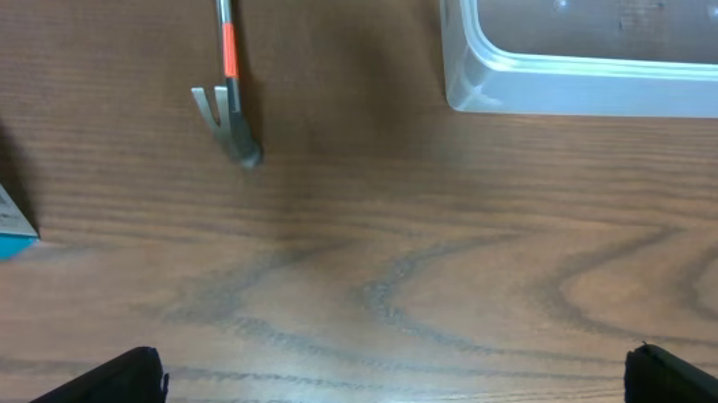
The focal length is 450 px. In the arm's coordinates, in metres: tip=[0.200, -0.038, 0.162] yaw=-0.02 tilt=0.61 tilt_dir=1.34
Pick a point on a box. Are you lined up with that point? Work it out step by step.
Box: pixel (2, 235)
Going straight down, the gripper lands at: (364, 307)
Error right in the image ~ -0.184 m
Error up in the image ~ 0.037 m
Image right, in the arm's axes = (cos(yaw), sin(yaw)) = (cos(-0.02), sin(-0.02)) = (1.000, -0.020)
Image up, in the arm's axes = (-sin(yaw), cos(yaw)) = (0.020, 1.000)
Move = error right * image right + error up * image up = -0.184 * (1.000, -0.020) + 0.037 * (0.020, 1.000) = (-0.183, 0.041) m
Goal = tip + move = (0.200, -0.038) + (-0.183, 0.041) = (0.017, 0.003) m
Distance to move = sqrt((-0.183)**2 + 0.041**2) = 0.188 m
Lined up (within 0.02 m)? 0.188 >= 0.02, so no
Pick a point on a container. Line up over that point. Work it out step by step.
Container: pixel (592, 39)
Going straight down, the gripper lands at: (364, 307)
Error right in the image ~ 0.153 m
Error up in the image ~ 0.183 m
Image right, in the arm's axes = (cos(yaw), sin(yaw)) = (cos(-0.02), sin(-0.02)) = (1.000, -0.020)
Image up, in the arm's axes = (-sin(yaw), cos(yaw)) = (0.020, 1.000)
Move = error right * image right + error up * image up = 0.153 * (1.000, -0.020) + 0.183 * (0.020, 1.000) = (0.157, 0.180) m
Goal = tip + move = (0.200, -0.038) + (0.157, 0.180) = (0.357, 0.142) m
Distance to move = sqrt(0.157**2 + 0.180**2) = 0.239 m
Lined up before the move (within 0.02 m)? 0.239 >= 0.02, so no
